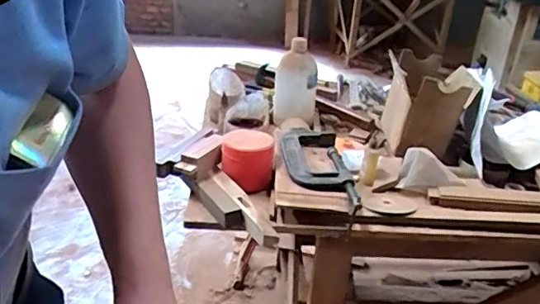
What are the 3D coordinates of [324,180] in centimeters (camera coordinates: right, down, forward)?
(9.2, 4.8, 86.0)

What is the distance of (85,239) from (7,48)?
178.6 centimetres

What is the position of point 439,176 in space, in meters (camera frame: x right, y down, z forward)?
(0.315, 0.045, 0.937)

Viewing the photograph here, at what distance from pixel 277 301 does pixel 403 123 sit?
815 mm

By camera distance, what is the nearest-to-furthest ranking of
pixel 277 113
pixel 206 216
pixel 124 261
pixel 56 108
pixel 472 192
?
pixel 56 108 < pixel 124 261 < pixel 206 216 < pixel 472 192 < pixel 277 113

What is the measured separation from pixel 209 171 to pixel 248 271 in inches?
36.24

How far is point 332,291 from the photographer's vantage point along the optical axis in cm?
98.7

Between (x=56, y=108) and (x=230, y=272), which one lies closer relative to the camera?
(x=56, y=108)

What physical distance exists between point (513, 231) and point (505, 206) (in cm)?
4.8

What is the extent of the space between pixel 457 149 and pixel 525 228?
26.1 centimetres

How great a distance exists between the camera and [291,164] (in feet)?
2.94

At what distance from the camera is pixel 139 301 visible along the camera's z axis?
372 millimetres

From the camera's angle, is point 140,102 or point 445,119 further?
point 445,119

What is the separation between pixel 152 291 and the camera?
386 mm

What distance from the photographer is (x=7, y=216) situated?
0.917ft

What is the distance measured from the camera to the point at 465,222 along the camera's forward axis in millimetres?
851

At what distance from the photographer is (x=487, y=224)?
2.805 ft

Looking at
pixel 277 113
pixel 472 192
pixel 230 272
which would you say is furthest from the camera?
pixel 230 272

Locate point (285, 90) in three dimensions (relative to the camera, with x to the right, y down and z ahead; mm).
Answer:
(35, -139, 1145)

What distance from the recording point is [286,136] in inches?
40.49

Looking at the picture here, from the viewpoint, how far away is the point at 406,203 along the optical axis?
35.00 inches

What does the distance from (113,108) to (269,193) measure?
0.51m
